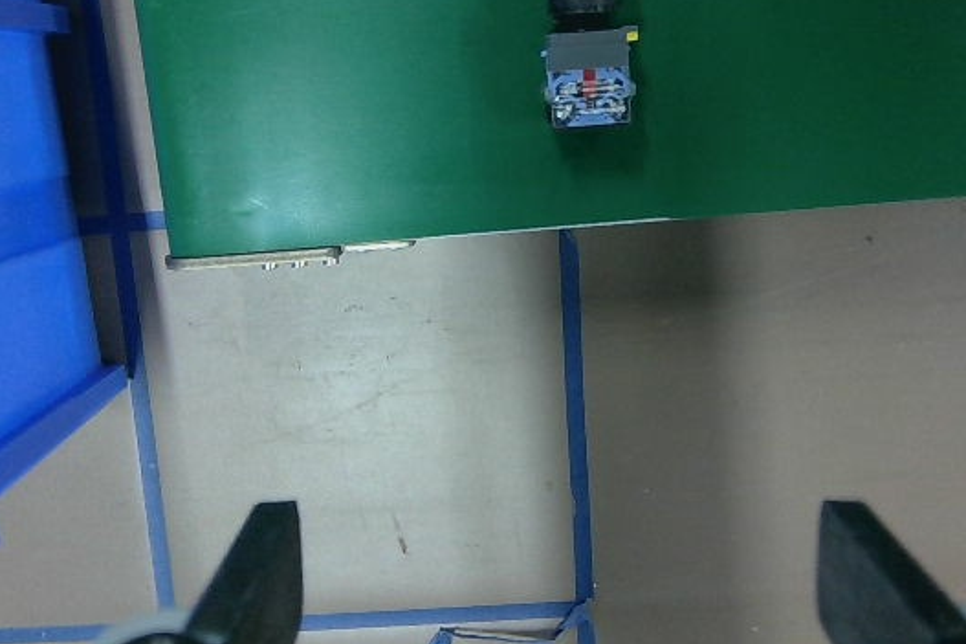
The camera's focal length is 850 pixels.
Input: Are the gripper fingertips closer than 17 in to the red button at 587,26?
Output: Yep.
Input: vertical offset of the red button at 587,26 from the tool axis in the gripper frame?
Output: Up 4.5 in.
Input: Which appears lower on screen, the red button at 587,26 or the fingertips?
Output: The fingertips.
